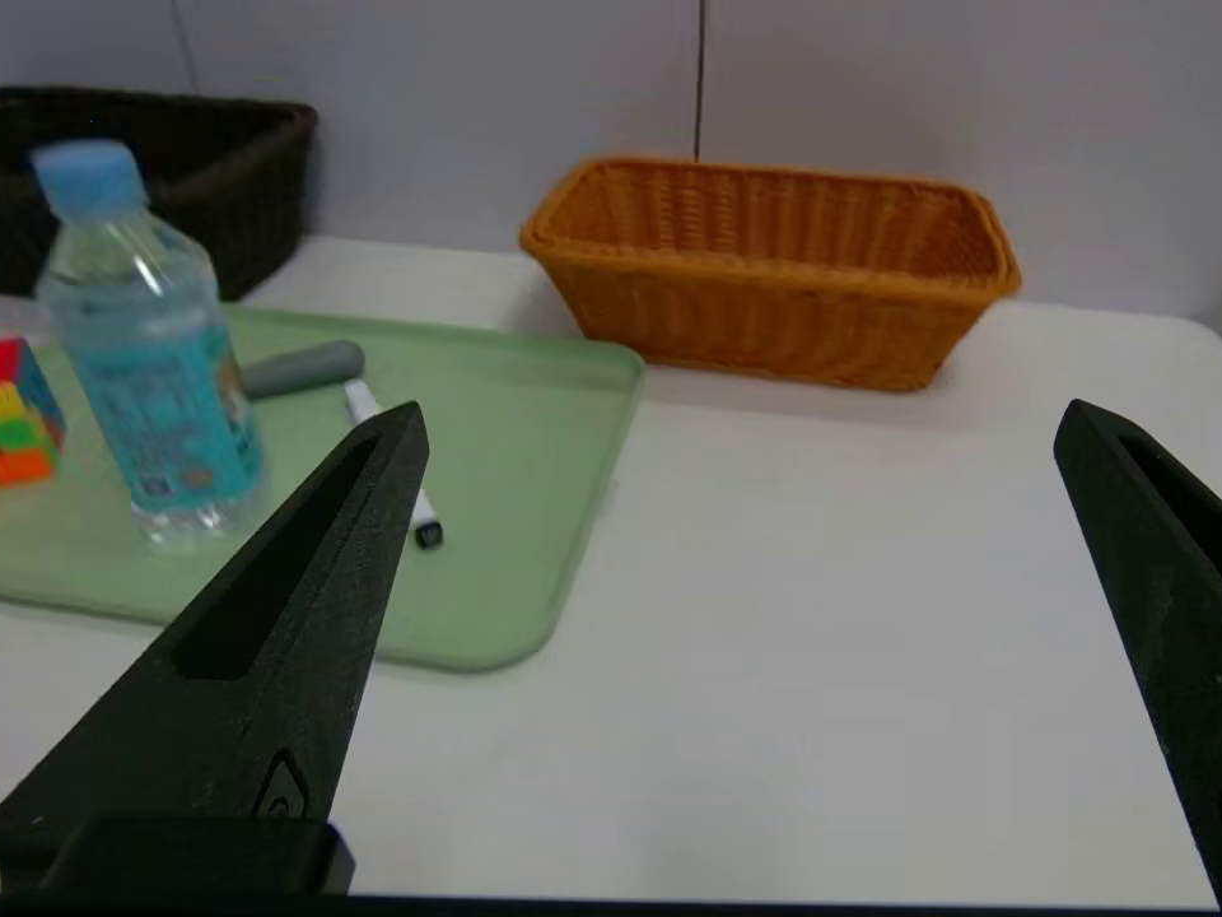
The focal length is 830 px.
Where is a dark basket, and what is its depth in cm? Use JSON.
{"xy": [233, 192], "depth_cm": 55.4}
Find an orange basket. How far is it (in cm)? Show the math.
Position in the image: (765, 271)
Edge pixels: (531, 254), (1010, 294)
Size in the image = √((1010 − 531)² + (294 − 254)²) = 481 px
True size ≈ 26.6 cm
Depth = focal length × true size / size in the image = 830 × 26.6 / 481 = 45.9 cm
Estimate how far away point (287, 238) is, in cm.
65.2
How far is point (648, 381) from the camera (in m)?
0.521
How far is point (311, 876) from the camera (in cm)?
5.6
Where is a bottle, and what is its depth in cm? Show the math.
Position in the image: (126, 282)
Edge pixels: (63, 142), (234, 525)
Size in the image = √((234 − 63)² + (525 − 142)²) = 419 px
True size ≈ 17.1 cm
Depth = focal length × true size / size in the image = 830 × 17.1 / 419 = 33.9 cm
